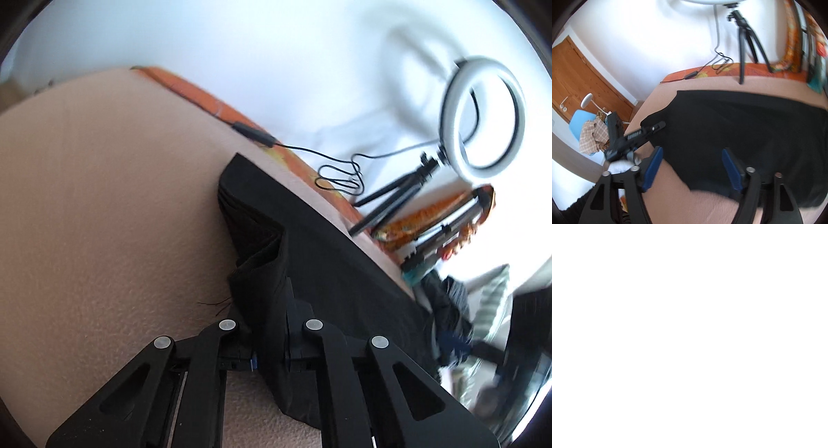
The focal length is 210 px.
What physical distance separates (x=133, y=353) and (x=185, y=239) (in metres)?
0.08

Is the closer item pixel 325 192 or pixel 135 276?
pixel 135 276

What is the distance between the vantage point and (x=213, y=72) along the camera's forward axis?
0.938ft

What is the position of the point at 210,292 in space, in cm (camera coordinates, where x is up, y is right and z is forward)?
(-3.8, -3.9, 12.6)

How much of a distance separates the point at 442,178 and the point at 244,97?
0.44m

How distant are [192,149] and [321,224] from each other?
16.8cm

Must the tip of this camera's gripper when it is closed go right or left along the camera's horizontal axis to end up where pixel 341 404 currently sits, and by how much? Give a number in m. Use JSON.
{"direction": "right", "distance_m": 0.018}

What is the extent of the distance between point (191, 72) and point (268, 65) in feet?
0.47

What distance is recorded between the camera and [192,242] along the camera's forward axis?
5.39 inches

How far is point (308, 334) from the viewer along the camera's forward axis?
7.4 centimetres

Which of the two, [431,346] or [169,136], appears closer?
[169,136]

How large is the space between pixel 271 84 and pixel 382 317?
15.40 inches

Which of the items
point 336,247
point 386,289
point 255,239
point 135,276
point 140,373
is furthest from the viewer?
point 386,289

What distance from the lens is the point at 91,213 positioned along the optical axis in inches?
3.61

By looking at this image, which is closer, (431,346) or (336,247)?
(336,247)

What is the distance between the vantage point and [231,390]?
0.09m

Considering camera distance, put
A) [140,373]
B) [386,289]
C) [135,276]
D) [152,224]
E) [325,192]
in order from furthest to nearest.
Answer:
1. [325,192]
2. [386,289]
3. [152,224]
4. [135,276]
5. [140,373]

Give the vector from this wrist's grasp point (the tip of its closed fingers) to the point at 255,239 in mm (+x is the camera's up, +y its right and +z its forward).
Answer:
(29, -13, 19)

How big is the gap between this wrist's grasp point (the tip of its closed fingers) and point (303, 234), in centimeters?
9.5

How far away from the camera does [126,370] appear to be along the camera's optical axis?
0.05 meters

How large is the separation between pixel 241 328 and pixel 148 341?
5.3cm

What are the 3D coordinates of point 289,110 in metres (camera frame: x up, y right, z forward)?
(0.211, 0.028, 0.327)

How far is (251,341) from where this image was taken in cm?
7.4

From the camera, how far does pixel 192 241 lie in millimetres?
138

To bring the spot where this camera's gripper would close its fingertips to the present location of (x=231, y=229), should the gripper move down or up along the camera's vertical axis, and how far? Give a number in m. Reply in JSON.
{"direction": "up", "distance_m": 0.036}

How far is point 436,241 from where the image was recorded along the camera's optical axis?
381 millimetres

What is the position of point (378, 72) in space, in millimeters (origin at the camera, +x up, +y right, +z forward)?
(269, 178, 252)
